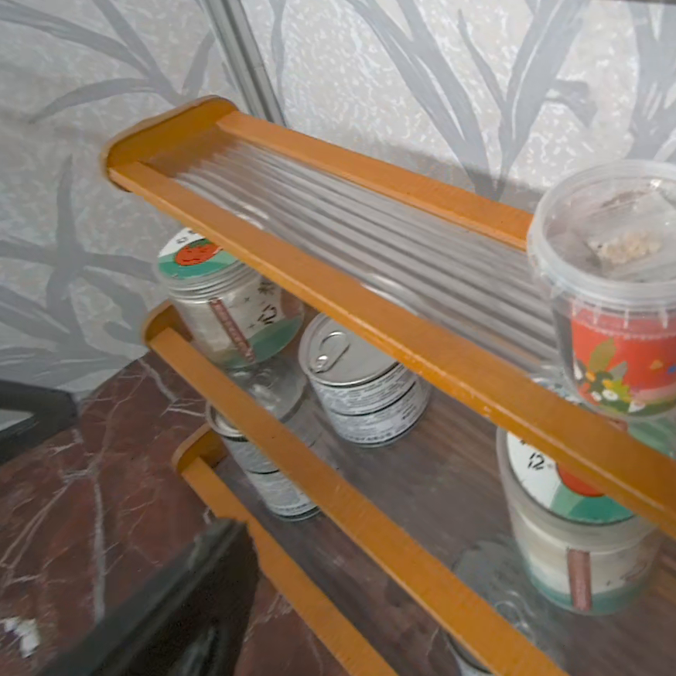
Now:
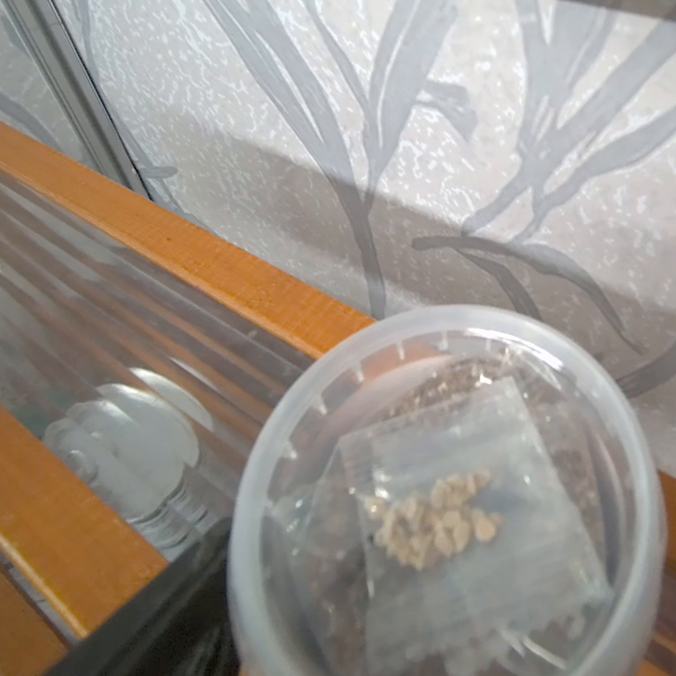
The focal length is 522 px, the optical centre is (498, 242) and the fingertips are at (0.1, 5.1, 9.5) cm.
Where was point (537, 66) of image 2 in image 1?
[647, 59]
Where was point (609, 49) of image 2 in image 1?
out of view
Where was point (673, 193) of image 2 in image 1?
out of view
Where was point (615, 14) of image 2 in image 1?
out of view
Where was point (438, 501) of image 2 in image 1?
[627, 240]
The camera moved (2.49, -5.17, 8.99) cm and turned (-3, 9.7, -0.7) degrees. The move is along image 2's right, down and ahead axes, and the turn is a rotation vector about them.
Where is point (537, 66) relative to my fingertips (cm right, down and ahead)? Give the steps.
Match in image 1: (647, 59)
Lens distortion: small, but non-square pixels can throw off triangulation
Depth by eye ≈ 31.7 cm
Right of the camera ≈ 2.4 cm
Down from the camera ≈ -9.9 cm
Offset = (right, down, depth) − fingertips = (2.4, -9.9, 31.7) − (0.1, 5.1, 9.5) = (2.3, -15.0, 22.2) cm
Between the fingers? no
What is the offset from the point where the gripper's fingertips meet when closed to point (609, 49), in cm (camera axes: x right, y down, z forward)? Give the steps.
Match in image 1: out of view, so can't triangulate
Depth by eye ≈ 29.0 cm
Right of the camera ≈ 6.2 cm
Down from the camera ≈ -10.0 cm
Offset = (right, down, depth) − fingertips = (6.2, -10.0, 29.0) − (0.1, 5.1, 9.5) = (6.1, -15.1, 19.5) cm
Between the fingers? no
